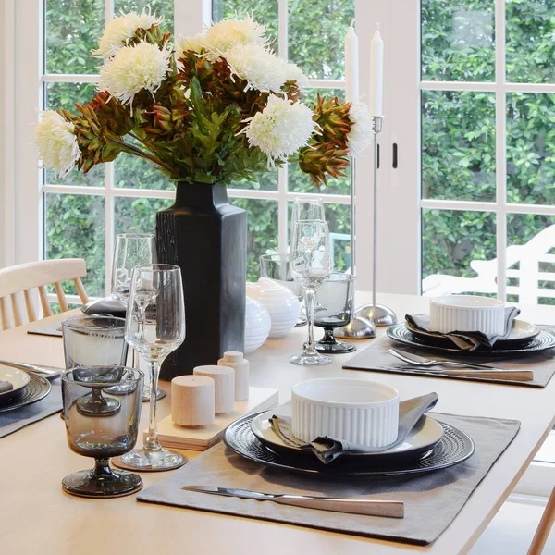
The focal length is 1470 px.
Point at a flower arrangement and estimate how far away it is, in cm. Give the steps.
Location: (203, 109)
Opposite edges: (44, 112), (369, 120)
Apparent span = √((369 - 44)² + (120 - 112)²) = 325 px
True span ≈ 44.4 cm
Depth = focal length · true span / apparent span = 1470 · 44.4 / 325 = 200.8 cm
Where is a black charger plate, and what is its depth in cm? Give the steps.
Location: (348, 468)
Opposite edges: (224, 442), (468, 457)
Apparent span = √((468 - 224)² + (457 - 442)²) = 244 px
True span ≈ 27.5 cm
Depth = focal length · true span / apparent span = 1470 · 27.5 / 244 = 165.7 cm
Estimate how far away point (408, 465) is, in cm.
162.3
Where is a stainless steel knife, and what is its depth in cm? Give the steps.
Location: (311, 500)
Opposite edges: (181, 487), (403, 511)
Apparent span = √((403 - 181)² + (511 - 487)²) = 223 px
True span ≈ 23.3 cm
Depth = focal length · true span / apparent span = 1470 · 23.3 / 223 = 153.6 cm
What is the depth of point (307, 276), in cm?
215.3
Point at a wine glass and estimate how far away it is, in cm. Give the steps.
Location: (154, 347)
Opposite edges: (151, 469), (158, 264)
Apparent span = √((158 - 151)² + (469 - 264)²) = 205 px
True span ≈ 23.8 cm
Depth = focal length · true span / apparent span = 1470 · 23.8 / 205 = 170.7 cm
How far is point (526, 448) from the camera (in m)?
1.752
